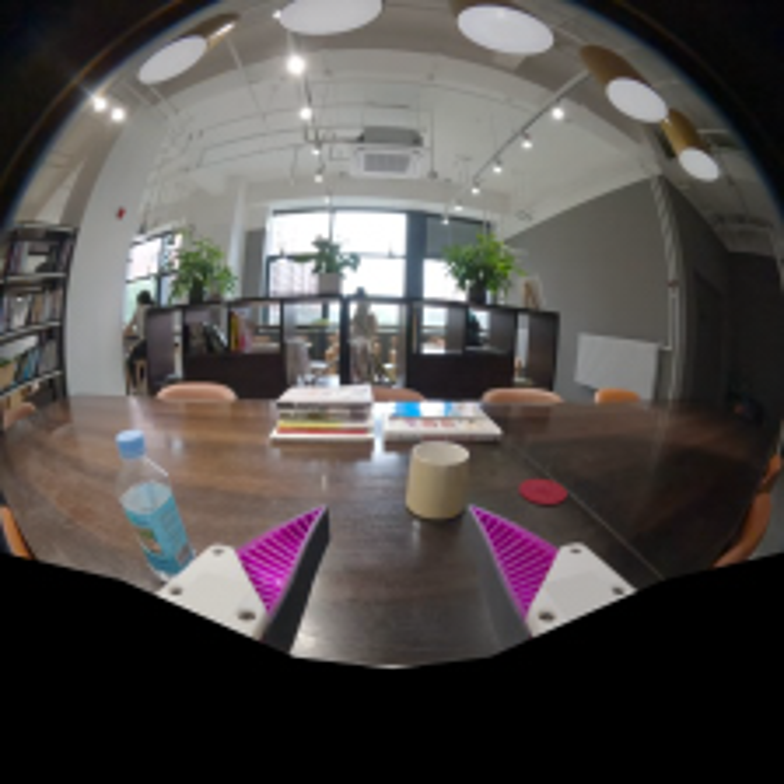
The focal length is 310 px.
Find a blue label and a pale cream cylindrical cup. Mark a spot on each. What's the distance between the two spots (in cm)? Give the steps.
Blue label: at (152, 512), depth ≈ 19.6 cm
Pale cream cylindrical cup: at (439, 481), depth ≈ 38.7 cm
Offset in the image plane ≈ 28.3 cm
Depth offset = 38.7 − 19.6 = 19.1 cm
Total distance = √(offset in the image plane² + depth offset²) = √(28.3² + 19.1²) = 34.1 cm
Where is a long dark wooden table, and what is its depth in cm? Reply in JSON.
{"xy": [351, 491], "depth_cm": 47.0}
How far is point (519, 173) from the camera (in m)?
4.081
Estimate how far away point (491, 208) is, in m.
5.354
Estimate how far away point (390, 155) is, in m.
2.848
